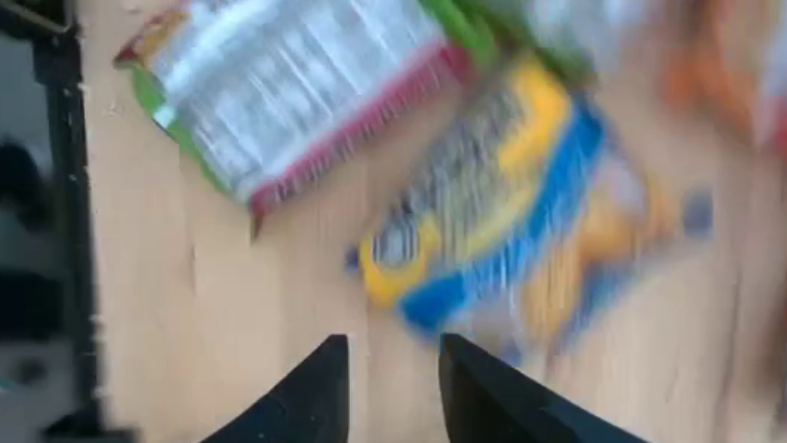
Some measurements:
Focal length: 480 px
move to the blue-and-yellow packet at column 506, row 222 in tool frame = right 50 millimeters; up 6 millimeters; forward 90 millimeters
left-right and up-down from the gripper's centerline to the green-edged packet at column 298, row 82 = left 32 millimeters; up 58 millimeters
camera depth of the green-edged packet at column 298, row 82 = 183 millimeters
